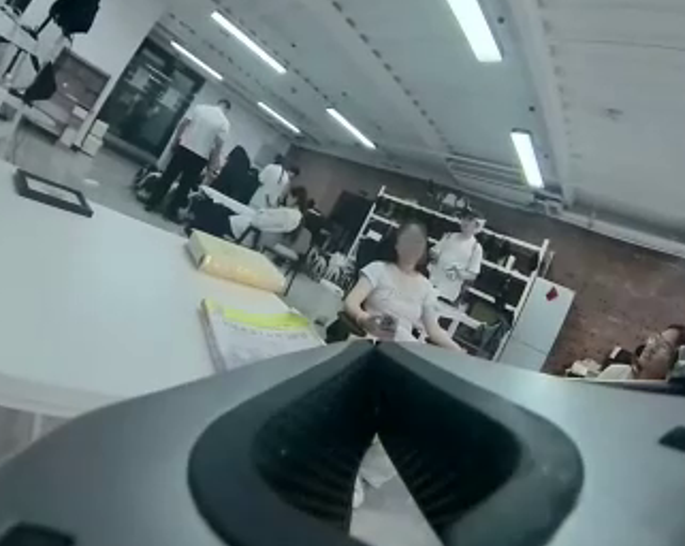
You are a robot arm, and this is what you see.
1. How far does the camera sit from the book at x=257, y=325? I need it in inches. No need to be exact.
22 in.
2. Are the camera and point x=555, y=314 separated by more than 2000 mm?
Yes.
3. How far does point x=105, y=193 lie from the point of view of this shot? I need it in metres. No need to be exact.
3.12 m.
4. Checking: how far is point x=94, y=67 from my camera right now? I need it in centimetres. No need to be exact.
322 cm.
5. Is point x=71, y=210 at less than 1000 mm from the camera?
Yes.
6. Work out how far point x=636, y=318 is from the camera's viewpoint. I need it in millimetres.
3249 mm.
